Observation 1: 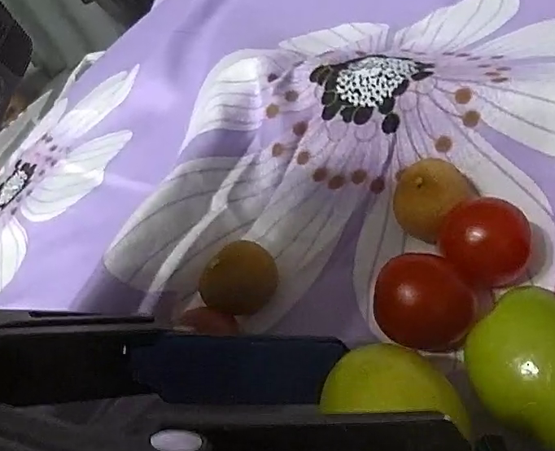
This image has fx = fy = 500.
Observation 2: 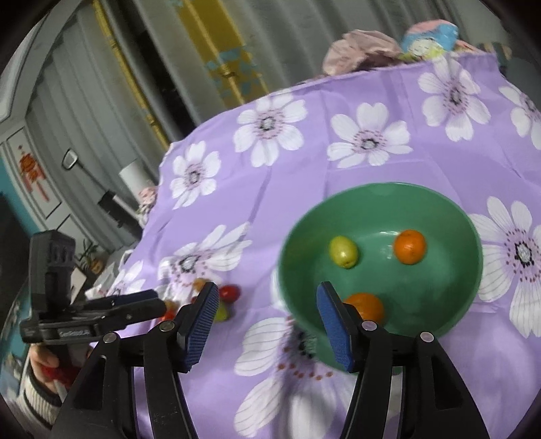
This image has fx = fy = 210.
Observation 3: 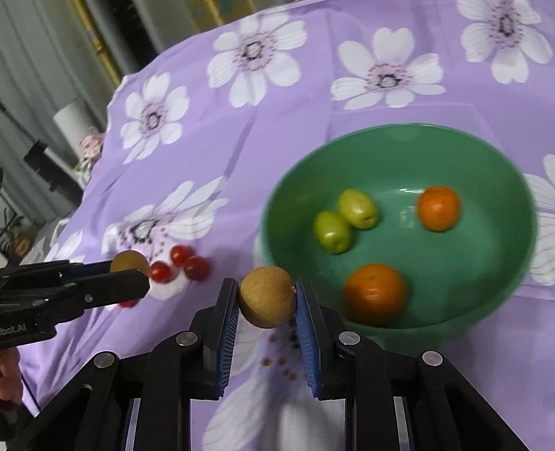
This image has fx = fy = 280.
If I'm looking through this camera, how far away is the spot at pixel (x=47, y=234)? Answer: Around 163.2 centimeters.
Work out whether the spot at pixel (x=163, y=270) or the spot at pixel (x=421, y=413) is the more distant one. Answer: My answer is the spot at pixel (x=163, y=270).
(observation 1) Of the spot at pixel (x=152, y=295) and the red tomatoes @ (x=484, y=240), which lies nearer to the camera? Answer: Should be the red tomatoes @ (x=484, y=240).
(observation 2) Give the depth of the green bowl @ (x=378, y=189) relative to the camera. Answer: Maybe 23.6 centimeters.
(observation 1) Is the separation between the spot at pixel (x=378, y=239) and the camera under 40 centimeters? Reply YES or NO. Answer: YES.
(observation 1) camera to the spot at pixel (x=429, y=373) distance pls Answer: Depth: 10.6 centimeters.
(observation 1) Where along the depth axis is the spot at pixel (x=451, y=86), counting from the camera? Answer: Depth: 17.0 centimeters.
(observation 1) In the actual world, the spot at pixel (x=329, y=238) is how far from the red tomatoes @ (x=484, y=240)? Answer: Around 6.5 centimeters.
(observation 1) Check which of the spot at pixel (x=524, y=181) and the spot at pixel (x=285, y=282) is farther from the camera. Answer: The spot at pixel (x=285, y=282) is the farther one.
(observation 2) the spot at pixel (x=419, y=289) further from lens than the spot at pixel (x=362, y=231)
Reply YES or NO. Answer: NO.
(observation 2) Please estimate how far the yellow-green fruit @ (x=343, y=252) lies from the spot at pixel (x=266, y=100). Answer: I'd say 56.0 centimeters.
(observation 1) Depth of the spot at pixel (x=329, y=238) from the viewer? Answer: About 18.4 centimeters.
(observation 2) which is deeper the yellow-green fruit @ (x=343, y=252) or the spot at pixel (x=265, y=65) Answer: The spot at pixel (x=265, y=65), it's more distant.
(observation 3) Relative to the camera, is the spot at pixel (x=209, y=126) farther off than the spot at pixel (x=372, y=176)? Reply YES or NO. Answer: YES.
